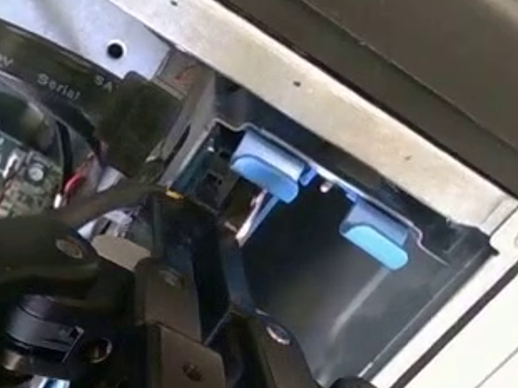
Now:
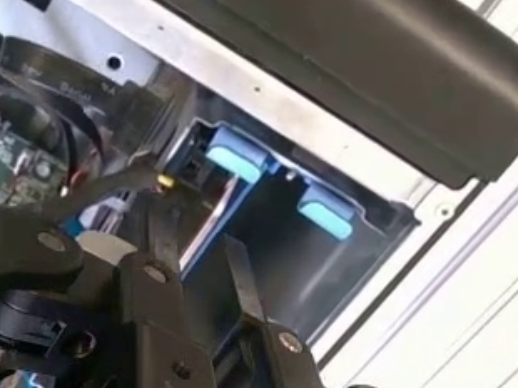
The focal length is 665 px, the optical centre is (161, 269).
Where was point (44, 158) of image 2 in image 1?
[37, 159]
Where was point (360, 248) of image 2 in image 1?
[411, 276]
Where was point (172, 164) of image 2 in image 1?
[184, 177]
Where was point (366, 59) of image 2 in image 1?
[440, 45]
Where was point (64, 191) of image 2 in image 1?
[58, 198]
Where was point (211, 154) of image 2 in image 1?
[235, 165]
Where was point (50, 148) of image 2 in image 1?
[44, 148]
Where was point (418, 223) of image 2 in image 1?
[494, 252]
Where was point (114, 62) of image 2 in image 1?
[115, 50]
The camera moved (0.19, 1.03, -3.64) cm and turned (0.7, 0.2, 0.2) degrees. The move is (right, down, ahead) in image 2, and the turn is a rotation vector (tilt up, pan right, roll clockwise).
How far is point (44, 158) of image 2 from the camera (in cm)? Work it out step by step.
In image 1: (37, 159)
Lens distortion: small
Without the rotation = (37, 159) rotated by (-0.7, -0.2, -0.2) degrees = (34, 168)
Shift in x = 34 − 44 = -10 px
Pixels from centre = 34 − 161 = -127 px
Depth = (focal length × move right − pixels from centre × move ahead) ÷ shift = (665 × 0.19 − (-127) × (-3.64)) ÷ (-10) = (126.35 − 462.28) ÷ (-10) = -335.93 ÷ (-10) = 33.6 cm
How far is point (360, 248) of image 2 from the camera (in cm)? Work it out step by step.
In image 1: (411, 276)
Lens distortion: small
Without the rotation = (411, 276) rotated by (-0.7, -0.2, -0.2) degrees = (408, 283)
Shift in x = 408 − 360 = 48 px
Pixels from centre = 408 − 161 = 247 px
Depth = (focal length × move right − pixels from centre × move ahead) ÷ shift = (665 × 0.19 − 247 × (-3.64)) ÷ 48 = (126.35 − (-899.08)) ÷ 48 = 1025.43 ÷ 48 = 21.4 cm
